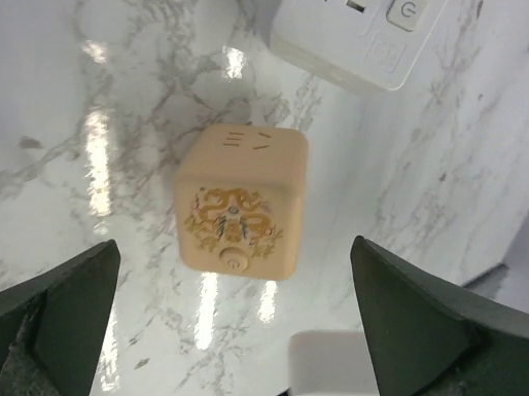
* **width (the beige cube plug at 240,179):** 2.1 inches
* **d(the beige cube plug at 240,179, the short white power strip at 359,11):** 3.2 inches
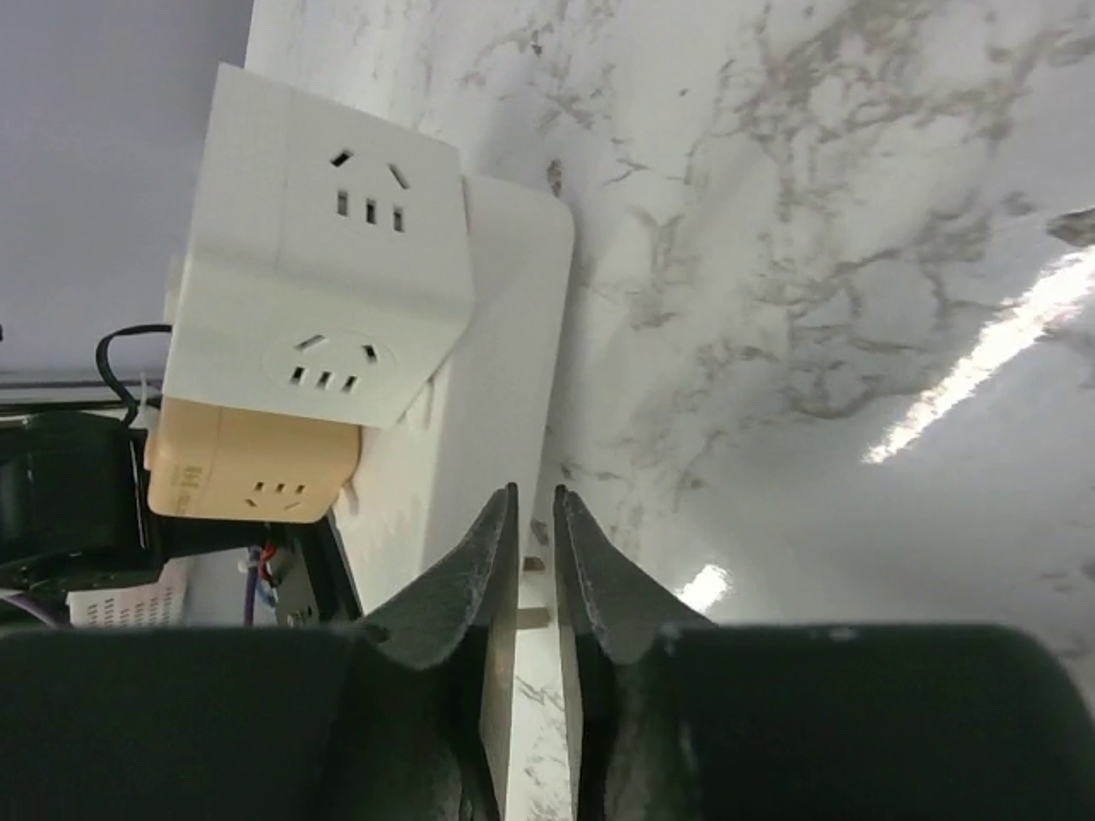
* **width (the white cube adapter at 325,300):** 2.1 inches
